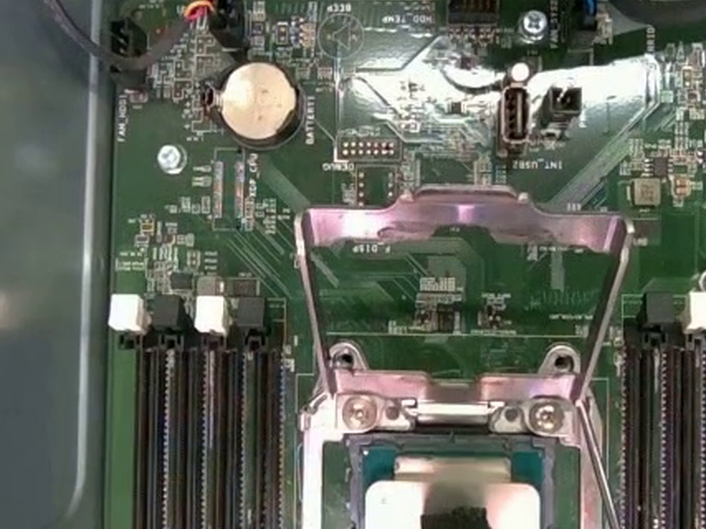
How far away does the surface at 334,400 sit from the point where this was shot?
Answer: 16.6 cm
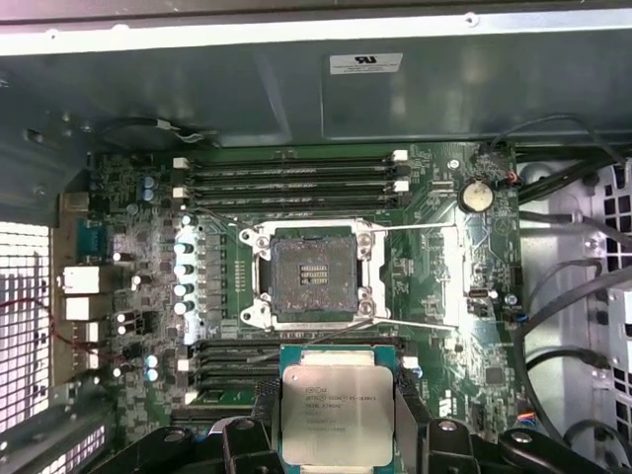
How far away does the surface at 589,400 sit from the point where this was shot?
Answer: 27.7 cm
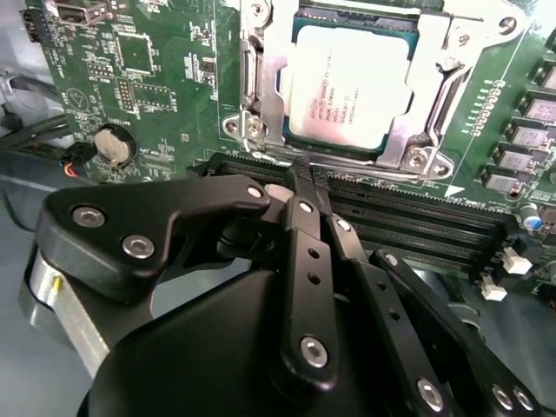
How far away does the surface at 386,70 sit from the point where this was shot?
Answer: 12.1 cm
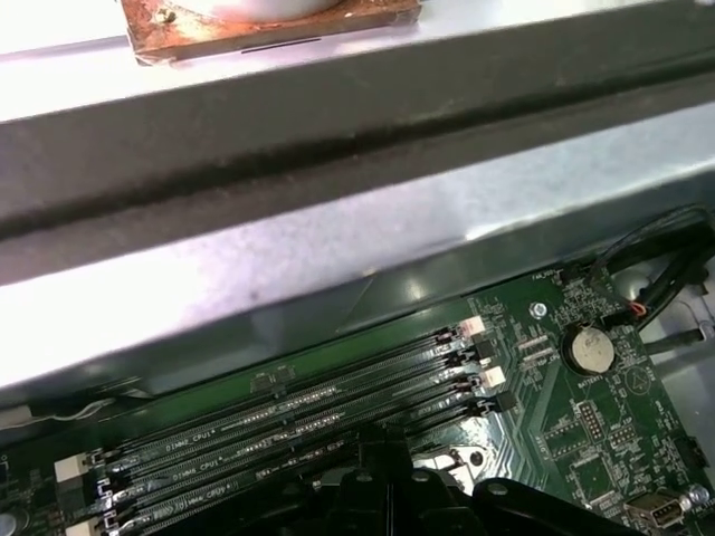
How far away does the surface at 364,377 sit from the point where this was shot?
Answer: 17.7 cm
